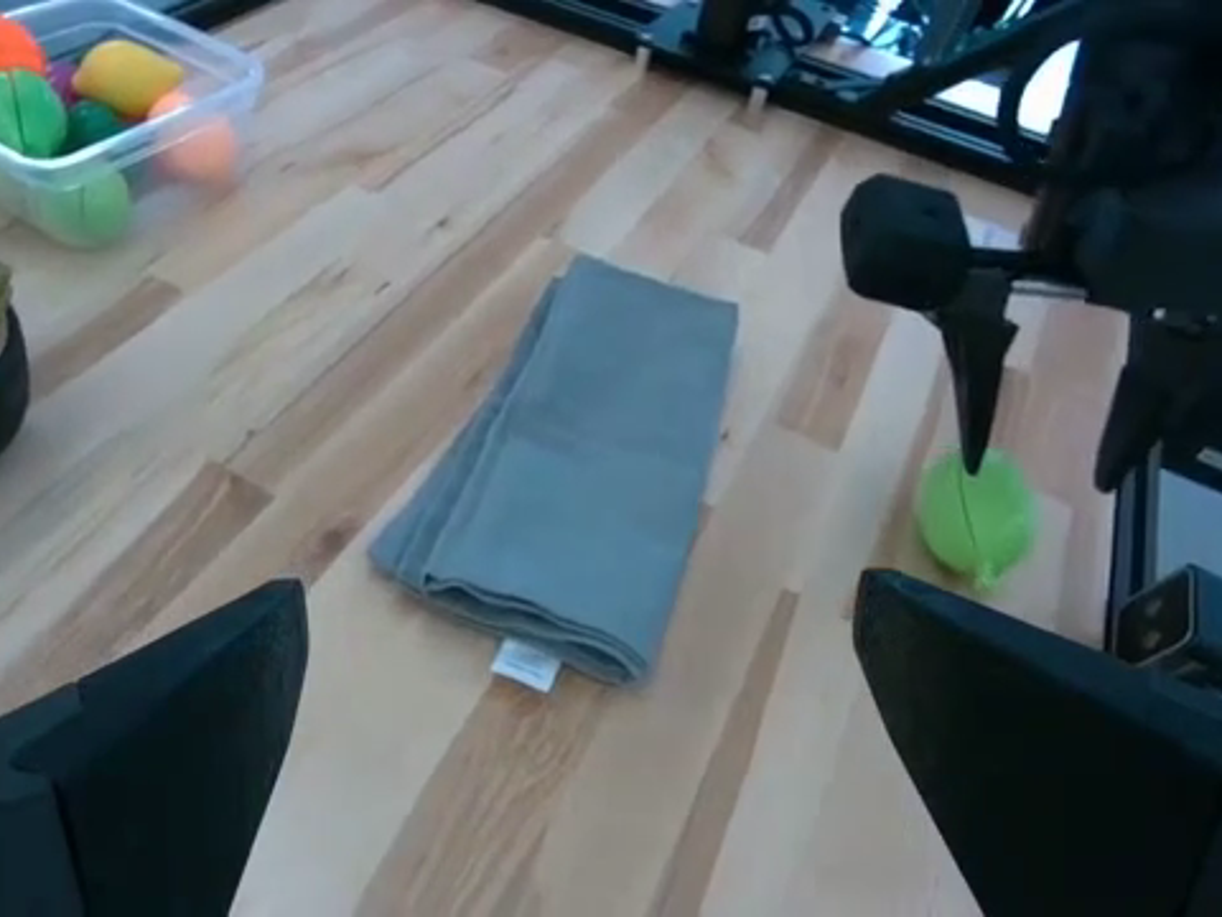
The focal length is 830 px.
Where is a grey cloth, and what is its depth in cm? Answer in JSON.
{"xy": [540, 533], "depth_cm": 36.2}
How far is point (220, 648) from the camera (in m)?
0.083
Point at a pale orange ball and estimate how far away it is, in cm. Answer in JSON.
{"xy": [202, 143], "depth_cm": 49.9}
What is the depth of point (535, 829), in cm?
30.3
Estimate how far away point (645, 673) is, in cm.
34.7
